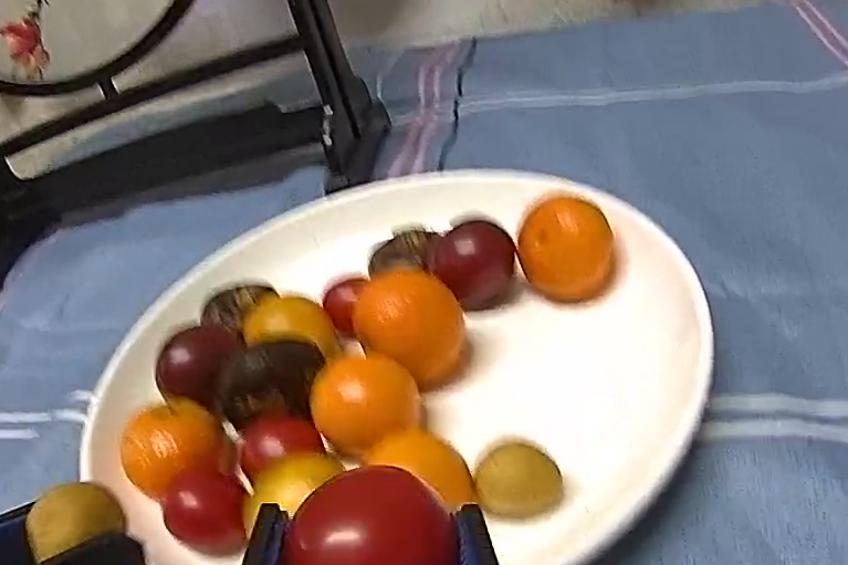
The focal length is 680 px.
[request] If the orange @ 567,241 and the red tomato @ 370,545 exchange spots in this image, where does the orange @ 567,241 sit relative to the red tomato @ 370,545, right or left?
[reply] left
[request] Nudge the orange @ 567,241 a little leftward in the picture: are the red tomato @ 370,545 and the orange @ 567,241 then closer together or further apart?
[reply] closer together
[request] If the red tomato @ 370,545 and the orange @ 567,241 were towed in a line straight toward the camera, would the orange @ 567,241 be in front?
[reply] no
